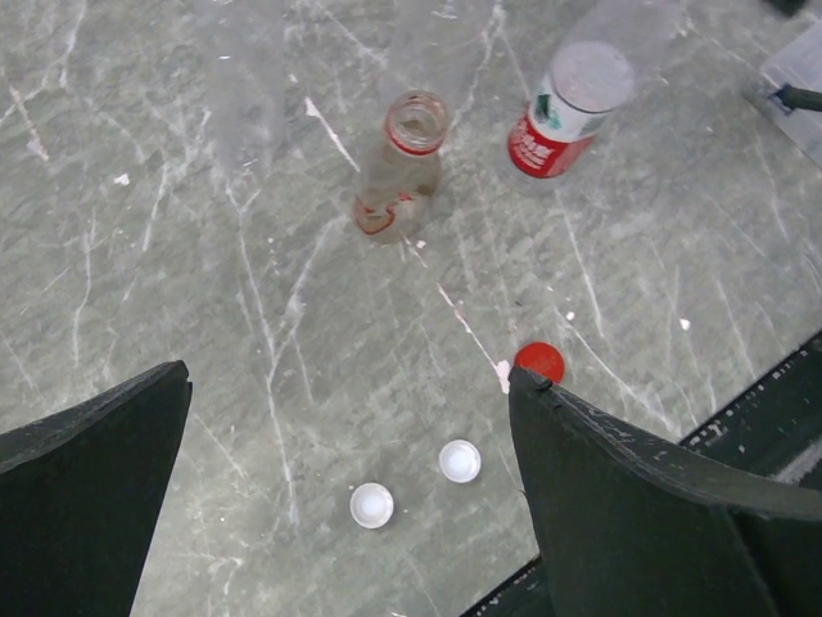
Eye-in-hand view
Question: If a vertical crop line were drawn between the red-label bottle seen at [569, 116] and the white cap seen at [371, 505], which side, left or right, should you keep to retain the white cap seen at [371, 505]?
Answer: Left

Question: If the gripper ignored the item closer to the image's top edge, which of the reddish bottle seen at [400, 169] or the white cap seen at [371, 505] would it pick?
Answer: The white cap

Question: Looking from the camera, where would a wedge on the reddish bottle seen at [400, 169] stop it from drifting sideways into the red-label bottle seen at [569, 116], right or left?
Answer: Right

